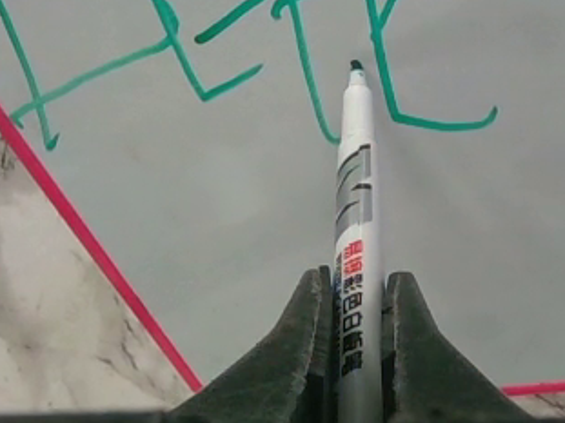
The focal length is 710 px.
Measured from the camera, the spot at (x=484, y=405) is 0.080 m away.
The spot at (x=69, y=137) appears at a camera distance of 0.236 m.
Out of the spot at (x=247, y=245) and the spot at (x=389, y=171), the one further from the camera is the spot at (x=247, y=245).
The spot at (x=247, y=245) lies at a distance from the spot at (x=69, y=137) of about 0.067 m.
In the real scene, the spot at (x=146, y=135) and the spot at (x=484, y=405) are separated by 0.168 m, point to point.
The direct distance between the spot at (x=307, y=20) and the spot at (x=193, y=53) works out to 0.035 m.
